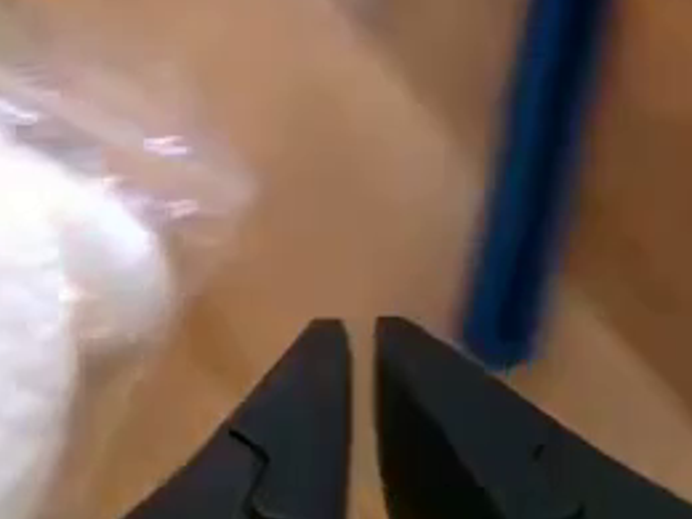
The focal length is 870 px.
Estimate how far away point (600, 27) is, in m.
0.120
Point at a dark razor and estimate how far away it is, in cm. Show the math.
Position in the image: (552, 38)
Edge pixels: (521, 35), (599, 51)
Span in the image = √((599 - 521)² + (51 - 35)²) = 80 px
Actual span ≈ 1.1 cm
Depth = focal length · actual span / span in the image = 870 · 1.1 / 80 = 12.0 cm
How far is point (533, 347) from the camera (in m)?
0.119
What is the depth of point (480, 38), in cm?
12.6
